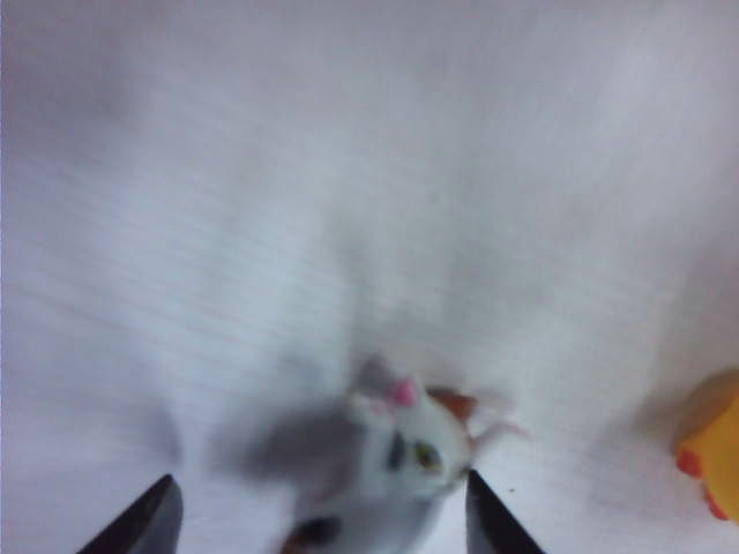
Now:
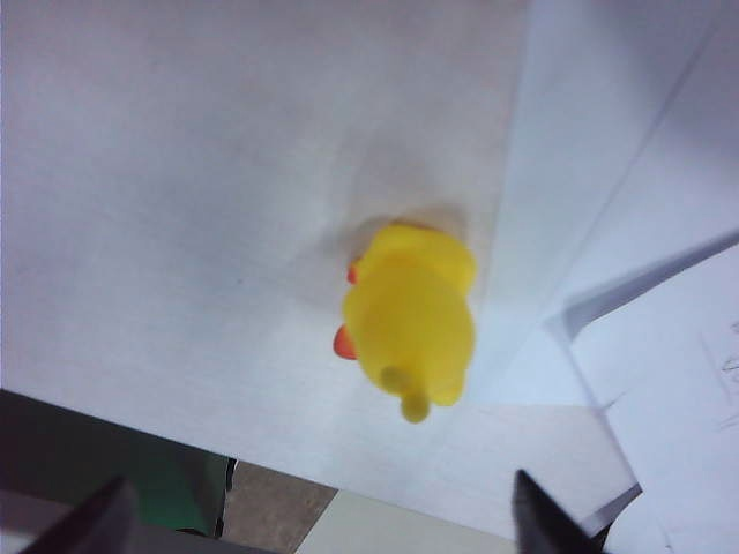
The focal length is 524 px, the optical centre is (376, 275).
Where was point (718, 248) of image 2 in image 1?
out of view
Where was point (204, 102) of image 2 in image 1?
[495, 241]
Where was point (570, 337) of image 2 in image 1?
out of view
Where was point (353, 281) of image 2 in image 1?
[689, 470]
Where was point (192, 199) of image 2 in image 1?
[457, 381]
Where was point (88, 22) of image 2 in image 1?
[338, 147]
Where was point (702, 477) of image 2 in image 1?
out of view
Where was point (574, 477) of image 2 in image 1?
out of view
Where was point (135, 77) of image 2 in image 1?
[398, 219]
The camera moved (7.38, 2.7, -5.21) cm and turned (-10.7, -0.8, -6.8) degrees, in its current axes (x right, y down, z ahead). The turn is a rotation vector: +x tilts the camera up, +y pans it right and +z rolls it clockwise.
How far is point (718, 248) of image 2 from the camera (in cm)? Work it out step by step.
Same point in image 1: out of view, so can't triangulate
Depth: about 17.6 cm
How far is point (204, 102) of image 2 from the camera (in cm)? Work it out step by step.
Same point in image 1: (495, 241)
Lens distortion: small
Corrected for the turn = (495, 241) rotated by (10.7, 0.8, 6.8) degrees = (515, 156)
Parallax in x = 515 - 204 = 311 px
Pixels from centre = 515 - 376 = 139 px
Depth = (focal length * move right - pixels from centre * move ahead) / parallax = (524 * 7.38 - 139 * (-5.21)) / 311 = (3867.12 - (-724.19)) / 311 = 4591.31 / 311 = 14.8 cm
